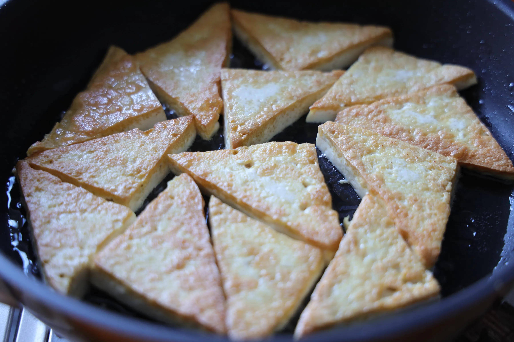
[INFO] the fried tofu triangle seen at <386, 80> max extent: 0.08 m
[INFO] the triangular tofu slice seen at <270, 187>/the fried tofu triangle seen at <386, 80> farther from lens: The fried tofu triangle
